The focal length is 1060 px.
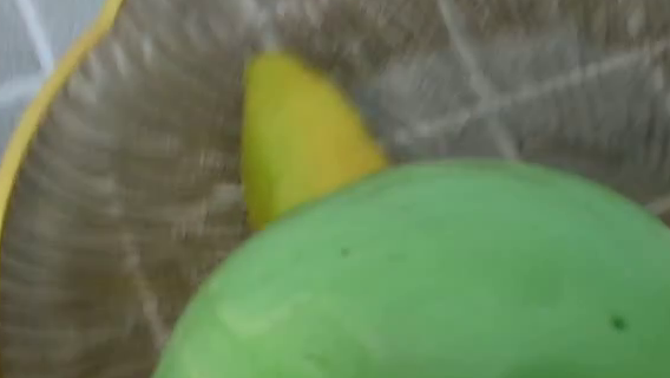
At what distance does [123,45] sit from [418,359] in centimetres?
15.1

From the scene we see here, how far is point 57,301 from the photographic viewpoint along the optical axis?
8.21 inches

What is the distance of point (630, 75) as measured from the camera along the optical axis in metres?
0.27

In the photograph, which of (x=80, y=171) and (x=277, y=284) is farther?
(x=80, y=171)

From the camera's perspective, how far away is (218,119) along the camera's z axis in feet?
0.79

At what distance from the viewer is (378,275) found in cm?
9.7

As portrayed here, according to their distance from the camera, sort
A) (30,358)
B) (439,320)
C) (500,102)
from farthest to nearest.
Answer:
(500,102), (30,358), (439,320)

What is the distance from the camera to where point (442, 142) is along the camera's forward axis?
260 mm

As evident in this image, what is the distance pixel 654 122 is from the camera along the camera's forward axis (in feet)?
0.89

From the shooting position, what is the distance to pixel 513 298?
0.306 ft

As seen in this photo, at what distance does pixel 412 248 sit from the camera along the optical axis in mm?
98

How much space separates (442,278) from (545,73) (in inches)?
7.24

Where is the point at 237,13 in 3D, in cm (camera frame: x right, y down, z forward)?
(-2.1, -3.8, 24.0)

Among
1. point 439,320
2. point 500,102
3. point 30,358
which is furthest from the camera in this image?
point 500,102

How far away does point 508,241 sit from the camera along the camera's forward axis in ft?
0.32

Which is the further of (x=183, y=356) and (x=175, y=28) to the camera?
(x=175, y=28)

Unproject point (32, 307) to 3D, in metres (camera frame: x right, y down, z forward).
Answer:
(-0.056, 0.022, 0.203)

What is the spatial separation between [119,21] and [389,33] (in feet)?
0.21

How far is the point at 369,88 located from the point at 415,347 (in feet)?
0.57

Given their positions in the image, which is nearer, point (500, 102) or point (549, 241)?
point (549, 241)

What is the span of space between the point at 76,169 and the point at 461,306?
0.458 ft

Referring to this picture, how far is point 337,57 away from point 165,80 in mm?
43

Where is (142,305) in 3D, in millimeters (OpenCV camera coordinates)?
(-40, 25, 227)
